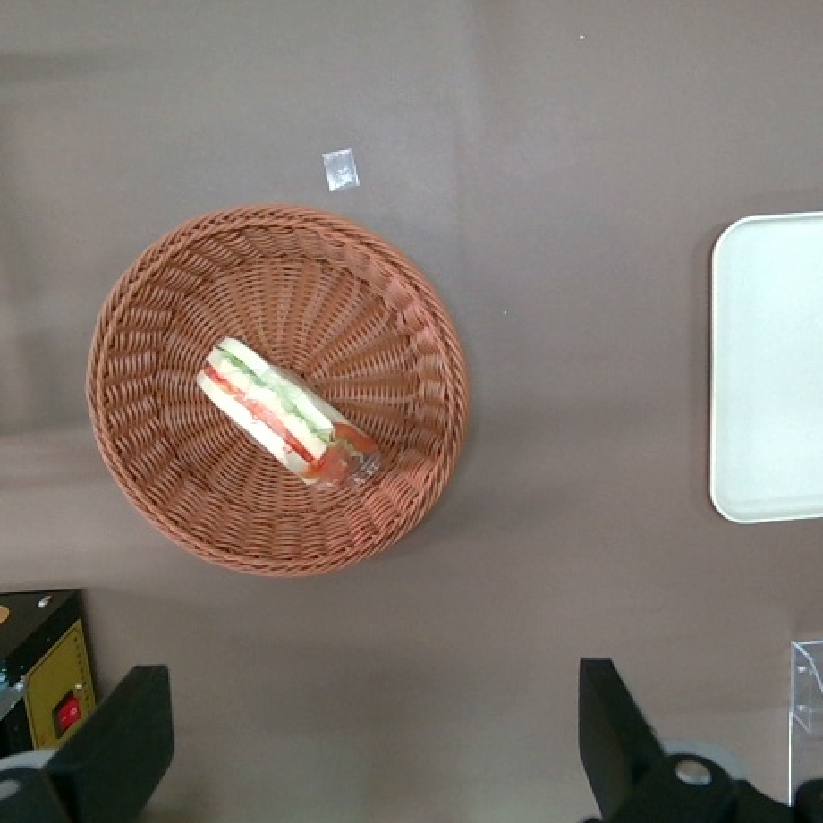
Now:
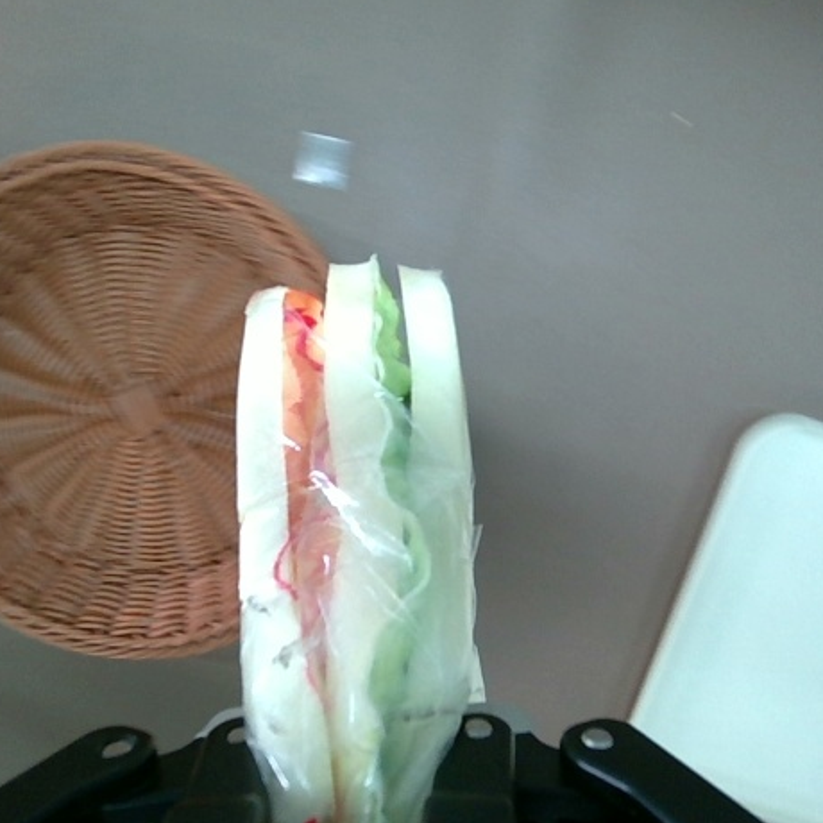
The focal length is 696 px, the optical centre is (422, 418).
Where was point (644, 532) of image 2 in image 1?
[668, 342]
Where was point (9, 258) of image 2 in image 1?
[157, 325]
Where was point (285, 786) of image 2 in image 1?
moved
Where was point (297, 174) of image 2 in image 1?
[330, 186]
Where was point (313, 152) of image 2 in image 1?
[334, 166]
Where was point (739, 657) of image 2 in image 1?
[771, 406]
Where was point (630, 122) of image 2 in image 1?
[546, 53]
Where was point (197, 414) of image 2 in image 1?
[323, 383]
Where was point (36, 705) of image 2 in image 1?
[287, 636]
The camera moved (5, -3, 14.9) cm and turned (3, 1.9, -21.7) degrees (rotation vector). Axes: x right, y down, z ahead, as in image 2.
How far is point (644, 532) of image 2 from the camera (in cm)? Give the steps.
Match in image 1: (668, 342)
Lens distortion: small
With the camera's turn undone = (668, 342) rotated by (-3, -1.9, 21.7) degrees = (646, 469)
Shift in y = 469 - 532 = -63 px
Pixels from centre = 469 - 418 = 51 px
Depth = (focal length * move down - pixels from centre * move ahead) / shift = (696 * (-3) - 51 * 14.9) / (-63) = (-2088 - 759.9) / (-63) = -2847.9 / (-63) = 45.2 cm
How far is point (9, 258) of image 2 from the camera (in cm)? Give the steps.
Match in image 1: (157, 325)
Lens distortion: small
With the camera's turn undone = (157, 325) rotated by (-3, -1.9, 21.7) degrees = (180, 264)
Shift in x = 180 - 9 = 171 px
Pixels from centre = 180 - 422 = -242 px
Depth = (focal length * move right - pixels from centre * move ahead) / shift = (696 * 5 - (-242) * 14.9) / 171 = (3480 - (-3605.8)) / 171 = 7085.8 / 171 = 41.4 cm
